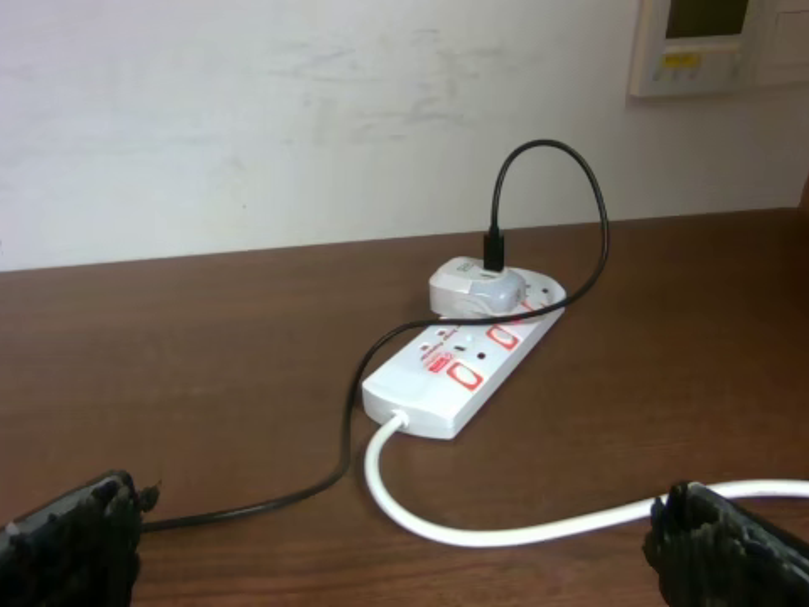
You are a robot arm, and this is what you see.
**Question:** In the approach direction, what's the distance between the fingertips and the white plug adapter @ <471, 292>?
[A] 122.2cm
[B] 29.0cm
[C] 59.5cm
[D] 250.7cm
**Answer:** [B] 29.0cm

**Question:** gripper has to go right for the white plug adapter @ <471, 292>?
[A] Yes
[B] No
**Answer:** [A] Yes

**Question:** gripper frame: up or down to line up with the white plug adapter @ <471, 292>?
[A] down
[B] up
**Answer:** [A] down

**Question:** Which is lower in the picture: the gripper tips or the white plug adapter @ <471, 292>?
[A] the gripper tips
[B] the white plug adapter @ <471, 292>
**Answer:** [A] the gripper tips

